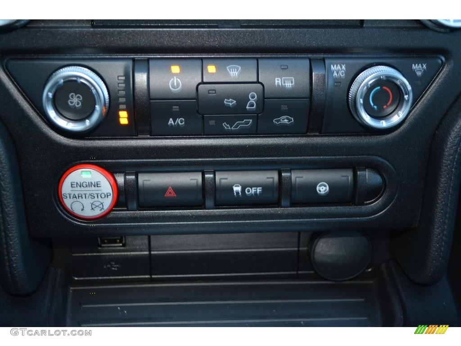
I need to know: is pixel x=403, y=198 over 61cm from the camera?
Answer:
no
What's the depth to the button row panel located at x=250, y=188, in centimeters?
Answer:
45.0
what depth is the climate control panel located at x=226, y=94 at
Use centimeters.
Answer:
42.7
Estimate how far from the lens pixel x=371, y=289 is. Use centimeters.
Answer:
51.6
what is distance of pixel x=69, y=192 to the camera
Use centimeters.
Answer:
44.3
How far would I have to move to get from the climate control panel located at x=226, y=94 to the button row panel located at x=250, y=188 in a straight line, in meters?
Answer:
0.061
